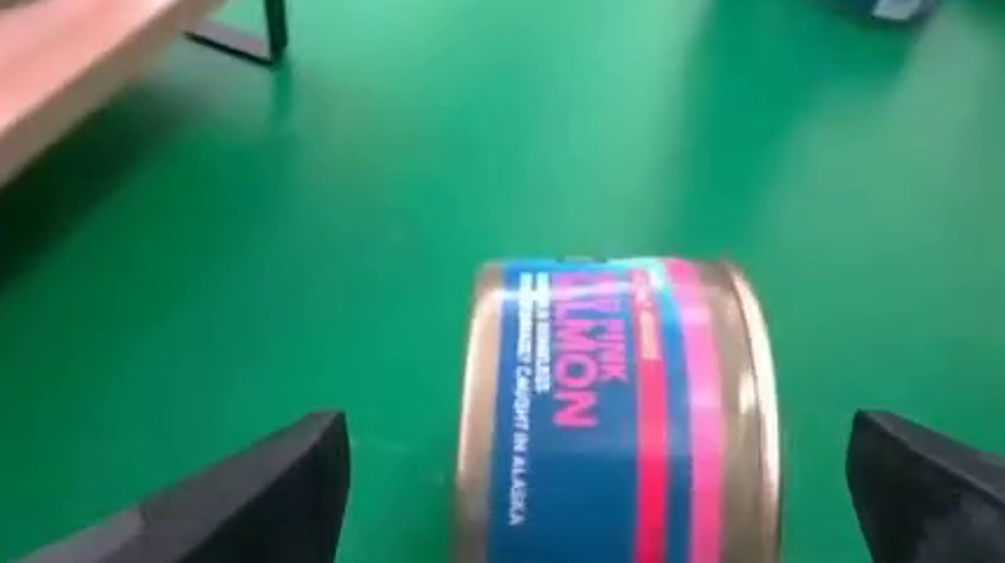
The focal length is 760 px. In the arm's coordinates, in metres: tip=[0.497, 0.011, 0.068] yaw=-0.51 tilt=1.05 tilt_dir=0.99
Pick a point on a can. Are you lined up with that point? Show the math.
Can: at (621, 484)
Going straight down, the gripper lands at: (609, 448)
Error right in the picture ≈ 0.000 m
Error up in the picture ≈ -0.009 m
Picture right, in the arm's axes = (cos(yaw), sin(yaw)) = (cos(-0.51), sin(-0.51)) = (0.873, -0.488)
Picture up, in the arm's axes = (-sin(yaw), cos(yaw)) = (0.488, 0.873)
Move = error right * picture right + error up * picture up = 0.000 * (0.873, -0.488) + (-0.009) * (0.488, 0.873) = (-0.004, -0.008) m
Target = tip + move = (0.497, 0.011) + (-0.004, -0.008) = (0.493, 0.003) m
Length of the move = sqrt((-0.004)^2 + (-0.008)^2) = 0.009 m
Lined up (within 0.02 m)? 0.009 < 0.02, so yes
